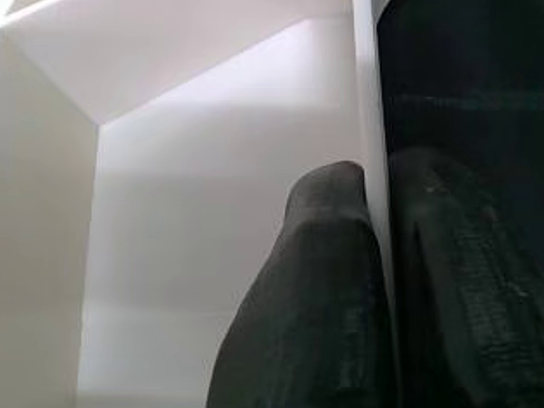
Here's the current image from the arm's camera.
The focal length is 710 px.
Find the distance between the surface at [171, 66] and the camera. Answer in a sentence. The image puts the surface at [171, 66] at a depth of 14.9 centimeters.
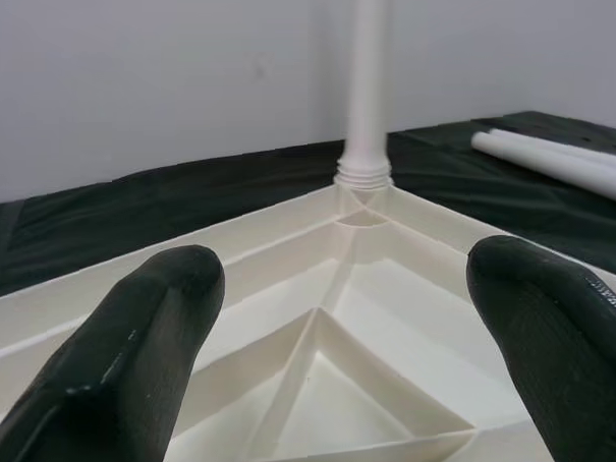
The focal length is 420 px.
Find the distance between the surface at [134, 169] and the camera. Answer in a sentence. The image puts the surface at [134, 169] at a depth of 49.6 centimeters.
